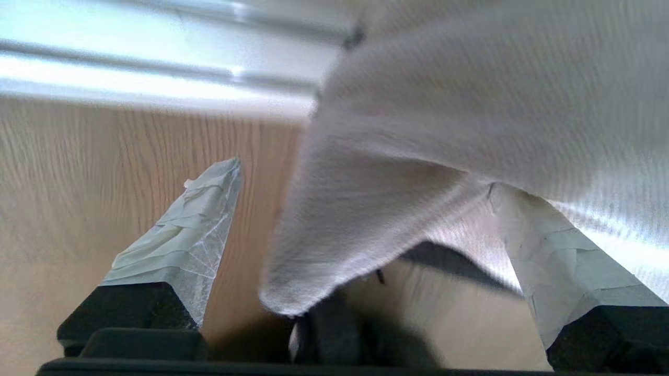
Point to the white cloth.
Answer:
[418, 156]

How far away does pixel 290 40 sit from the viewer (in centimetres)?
23.1

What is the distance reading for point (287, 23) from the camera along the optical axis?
8.82 inches
